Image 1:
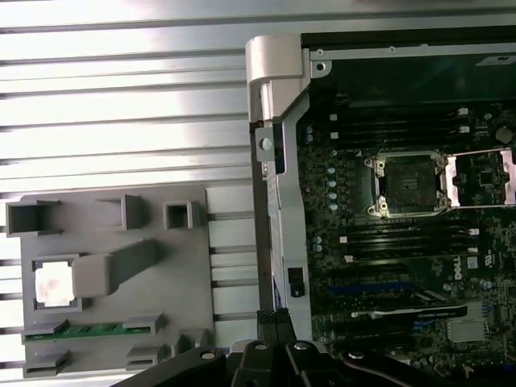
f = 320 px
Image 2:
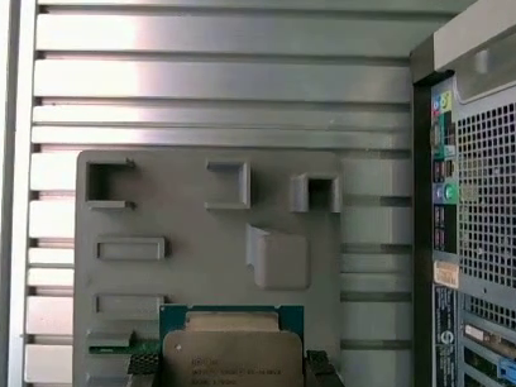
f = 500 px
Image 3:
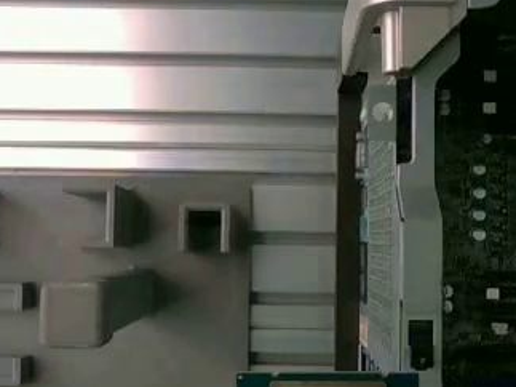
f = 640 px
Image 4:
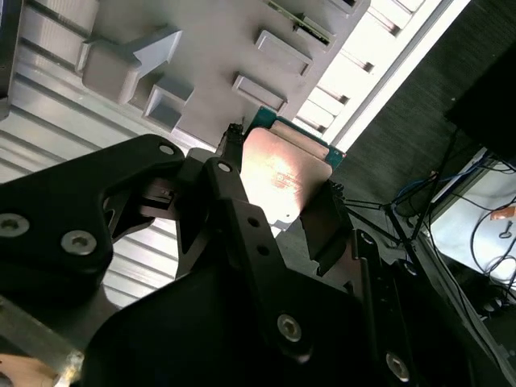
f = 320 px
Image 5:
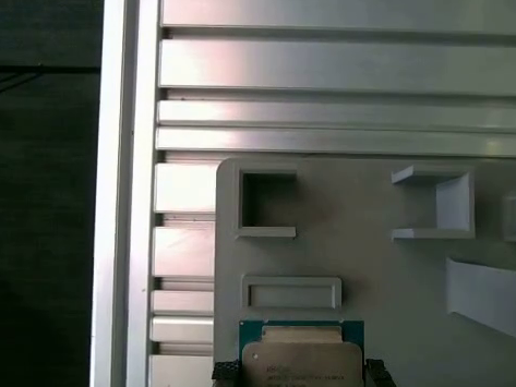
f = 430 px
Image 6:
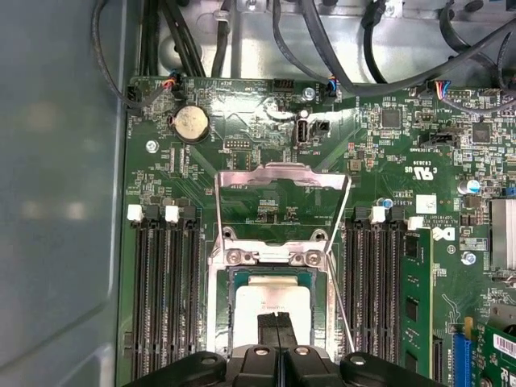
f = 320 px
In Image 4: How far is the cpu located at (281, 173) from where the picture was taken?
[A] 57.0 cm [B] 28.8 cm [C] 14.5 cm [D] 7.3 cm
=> C
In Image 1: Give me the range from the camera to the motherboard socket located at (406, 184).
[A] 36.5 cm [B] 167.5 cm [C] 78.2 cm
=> A
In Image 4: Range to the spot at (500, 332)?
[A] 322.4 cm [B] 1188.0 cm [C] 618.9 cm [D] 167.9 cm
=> D
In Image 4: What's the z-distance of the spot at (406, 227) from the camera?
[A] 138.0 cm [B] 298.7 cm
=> A
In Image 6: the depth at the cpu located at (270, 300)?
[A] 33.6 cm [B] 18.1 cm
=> B
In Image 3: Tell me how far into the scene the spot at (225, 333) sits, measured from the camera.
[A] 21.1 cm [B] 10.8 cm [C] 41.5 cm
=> C
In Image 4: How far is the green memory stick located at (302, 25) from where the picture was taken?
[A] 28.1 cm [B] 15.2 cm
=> A
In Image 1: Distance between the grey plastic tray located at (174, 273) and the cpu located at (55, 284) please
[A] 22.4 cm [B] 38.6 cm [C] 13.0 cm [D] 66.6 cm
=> C
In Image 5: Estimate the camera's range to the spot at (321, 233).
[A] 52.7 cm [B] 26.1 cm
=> B
